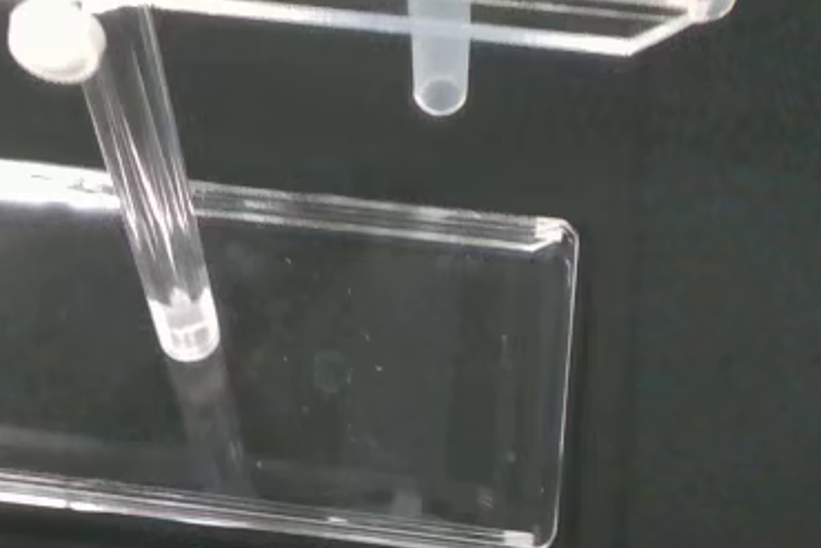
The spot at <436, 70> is 123 mm above the work surface.
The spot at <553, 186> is 0 mm above the work surface.
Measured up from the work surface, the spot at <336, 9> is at 178 mm.
